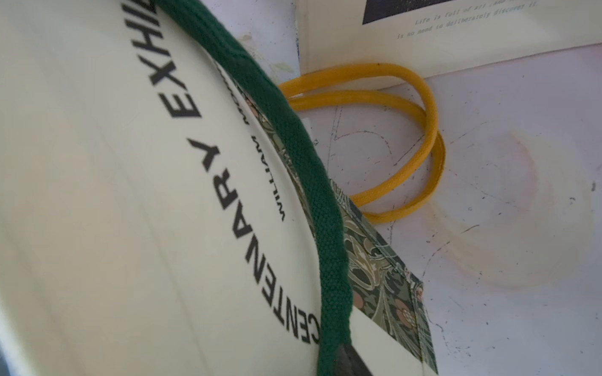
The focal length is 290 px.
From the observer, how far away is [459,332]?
0.927 feet

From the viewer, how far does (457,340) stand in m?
0.28

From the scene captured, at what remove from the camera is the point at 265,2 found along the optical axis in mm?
404

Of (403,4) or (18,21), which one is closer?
(18,21)

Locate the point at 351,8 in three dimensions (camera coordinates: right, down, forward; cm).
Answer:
(4.4, -15.3, 27.6)

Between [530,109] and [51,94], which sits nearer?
[51,94]

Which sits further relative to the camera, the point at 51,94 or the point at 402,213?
the point at 402,213

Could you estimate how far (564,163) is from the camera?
0.31m

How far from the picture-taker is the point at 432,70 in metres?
0.35

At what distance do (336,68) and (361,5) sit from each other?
7.0 centimetres

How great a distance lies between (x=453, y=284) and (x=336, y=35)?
0.26 meters

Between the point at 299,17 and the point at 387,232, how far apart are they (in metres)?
0.21

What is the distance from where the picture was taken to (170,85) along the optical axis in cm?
8.2

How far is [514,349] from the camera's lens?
276 millimetres

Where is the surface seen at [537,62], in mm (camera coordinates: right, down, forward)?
(252, -125, 342)

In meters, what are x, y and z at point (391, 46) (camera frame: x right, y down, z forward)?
(0.097, -0.145, 0.334)

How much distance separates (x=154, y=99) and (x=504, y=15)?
0.39 meters

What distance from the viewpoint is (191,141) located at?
0.267 feet

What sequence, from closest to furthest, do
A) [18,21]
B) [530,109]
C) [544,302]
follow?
1. [18,21]
2. [544,302]
3. [530,109]

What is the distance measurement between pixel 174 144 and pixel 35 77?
32 millimetres

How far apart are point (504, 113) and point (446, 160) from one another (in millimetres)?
77

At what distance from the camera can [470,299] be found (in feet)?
0.95

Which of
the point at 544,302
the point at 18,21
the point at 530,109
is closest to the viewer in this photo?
the point at 18,21
